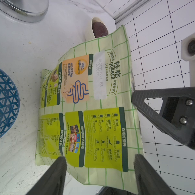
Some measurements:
In the wrist image, what vertical offset does the cream bowl near (96, 28) have from the end effector's pointing axis? up by 4.6 inches
The cream bowl near (96, 28) sideways from the fingers: how far? right by 0.3 inches
Tell me the along-axis distance from the gripper's tips to the cream bowl near (96, 28). approx. 14.2 inches
